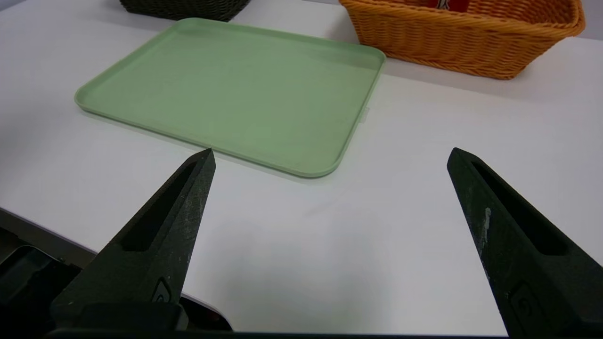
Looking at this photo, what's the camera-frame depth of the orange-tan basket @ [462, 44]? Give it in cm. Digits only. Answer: 39.1
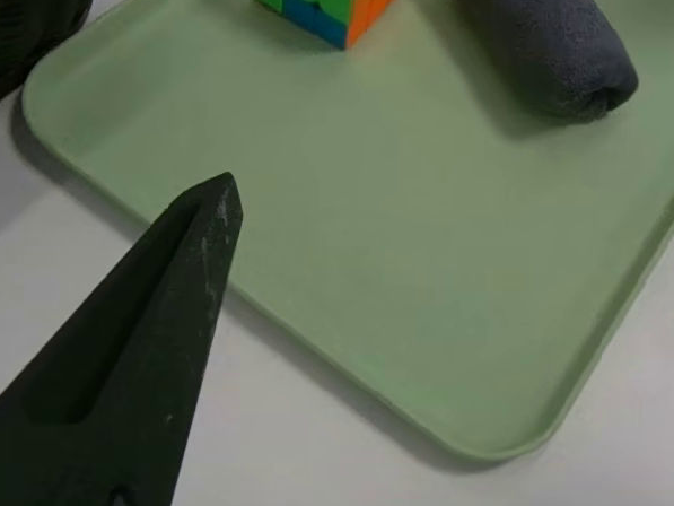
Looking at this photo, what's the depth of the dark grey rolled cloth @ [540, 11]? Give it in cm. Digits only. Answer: 32.0
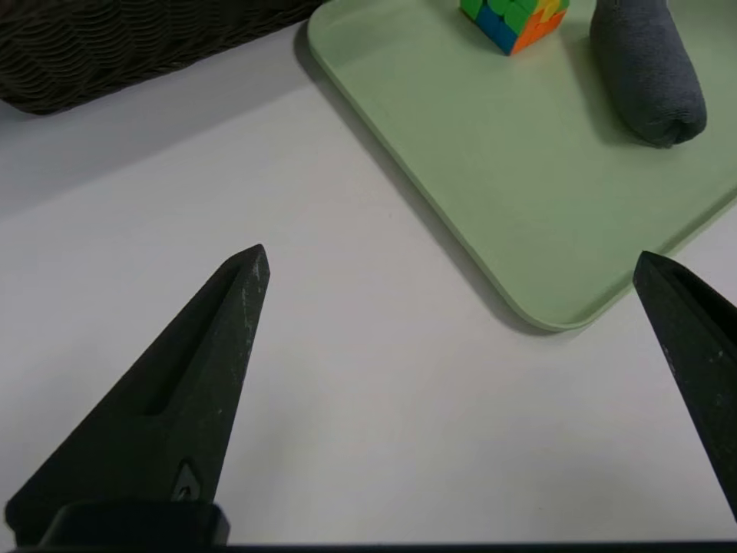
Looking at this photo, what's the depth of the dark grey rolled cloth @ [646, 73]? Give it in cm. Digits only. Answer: 30.4
